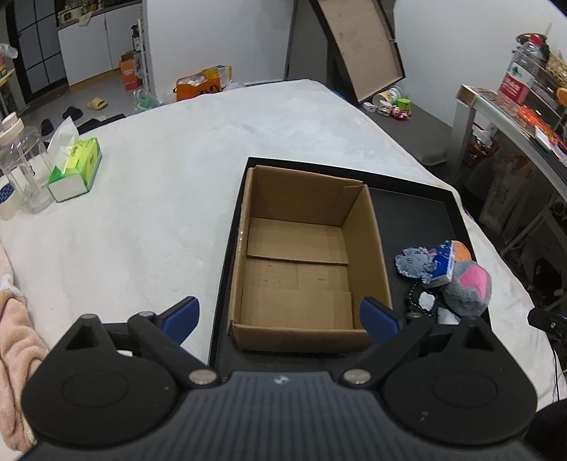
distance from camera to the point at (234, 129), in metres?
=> About 0.567 m from the camera.
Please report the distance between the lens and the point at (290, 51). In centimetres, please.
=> About 150.0 cm from the camera.
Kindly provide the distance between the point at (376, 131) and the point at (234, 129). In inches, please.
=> Approximately 14.1 in.
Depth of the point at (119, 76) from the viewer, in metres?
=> It's 1.797 m away.
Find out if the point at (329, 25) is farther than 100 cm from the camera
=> No
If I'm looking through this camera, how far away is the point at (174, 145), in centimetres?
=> About 51.8 cm from the camera.
